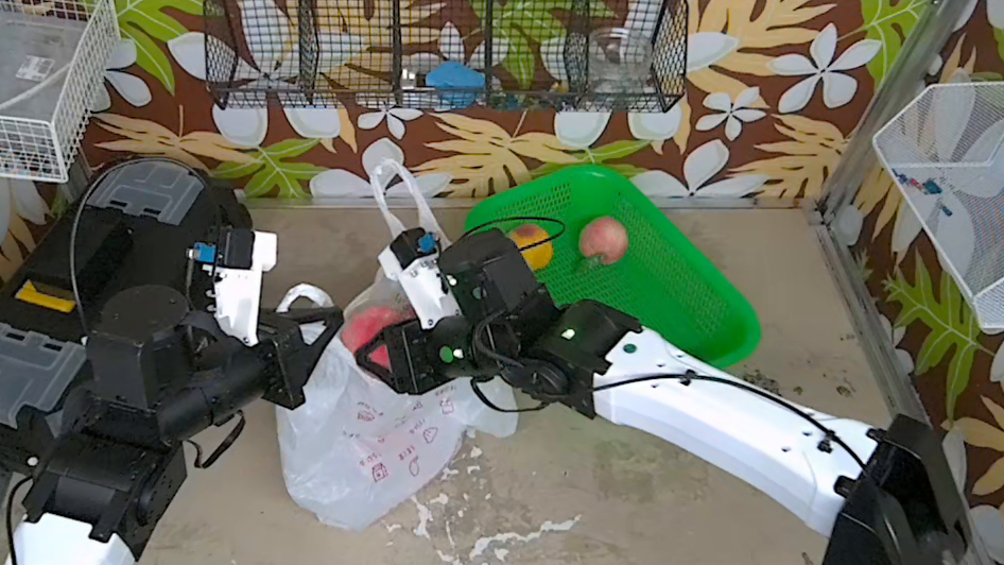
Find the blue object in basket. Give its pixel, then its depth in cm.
(455, 84), 96.2 cm
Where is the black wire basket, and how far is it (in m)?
(352, 22), 0.987 m
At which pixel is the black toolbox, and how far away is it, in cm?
(145, 220), 96.9 cm
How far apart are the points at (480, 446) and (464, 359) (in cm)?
31.6
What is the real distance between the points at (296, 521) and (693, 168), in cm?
79.6
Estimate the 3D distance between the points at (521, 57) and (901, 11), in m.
0.497
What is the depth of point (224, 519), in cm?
90.9
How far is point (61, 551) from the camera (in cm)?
47.6
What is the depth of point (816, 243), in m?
1.216
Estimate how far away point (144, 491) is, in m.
0.511
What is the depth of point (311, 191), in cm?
126.9
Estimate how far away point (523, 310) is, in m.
0.627
